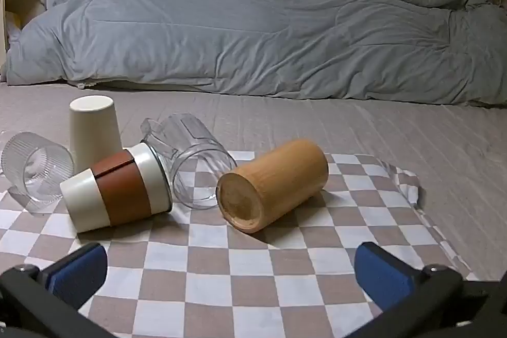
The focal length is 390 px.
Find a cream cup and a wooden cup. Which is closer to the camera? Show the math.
Cream cup: at (94, 129), depth ≈ 41.6 cm
Wooden cup: at (272, 184), depth ≈ 37.2 cm
Comparison: 37.2 < 41.6
Answer: wooden cup
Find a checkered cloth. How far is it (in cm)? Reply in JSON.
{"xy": [251, 281], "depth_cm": 32.3}
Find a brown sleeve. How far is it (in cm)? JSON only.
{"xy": [120, 189], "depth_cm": 35.4}
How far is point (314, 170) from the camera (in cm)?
41.4
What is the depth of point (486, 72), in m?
1.084
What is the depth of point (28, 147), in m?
0.397
